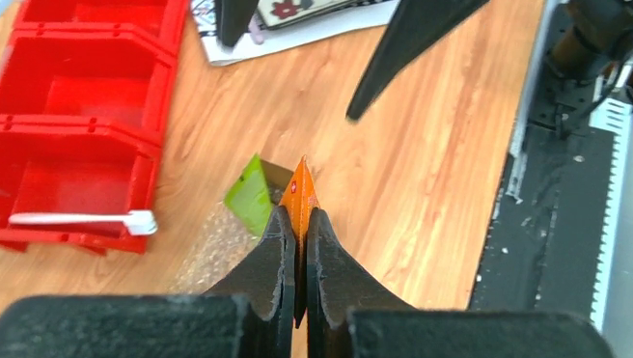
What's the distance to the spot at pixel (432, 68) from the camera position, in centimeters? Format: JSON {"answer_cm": 54.5}
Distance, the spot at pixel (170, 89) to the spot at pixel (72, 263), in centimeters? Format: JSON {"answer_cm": 22.5}
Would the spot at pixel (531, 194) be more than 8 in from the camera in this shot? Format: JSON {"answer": true}
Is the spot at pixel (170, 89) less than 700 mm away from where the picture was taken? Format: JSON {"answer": true}
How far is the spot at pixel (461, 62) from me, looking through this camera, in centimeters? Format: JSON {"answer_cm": 54.9}
